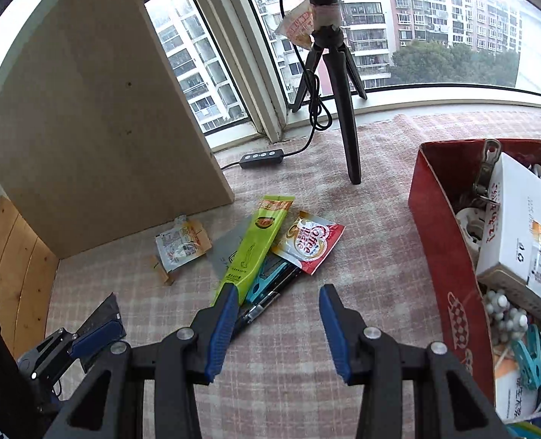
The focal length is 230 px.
(1) the depth at pixel (197, 153)? [centimetres] Format: JSON
Solution: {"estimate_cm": 26.5}
(2) At what distance from the camera does pixel (470, 143) appear? [centimetres] Format: JSON
Solution: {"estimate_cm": 14.7}
(3) How do pixel (334, 184) and pixel (329, 362) compare, which is closer to the camera? Format: JSON
Solution: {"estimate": "pixel (329, 362)"}
(4) What's the camera depth reading for pixel (374, 278)? [centimetres] Format: JSON
Solution: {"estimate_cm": 20.3}
(5) Which is closest to the camera between pixel (263, 132) and pixel (320, 160)? Format: JSON
Solution: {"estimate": "pixel (320, 160)"}
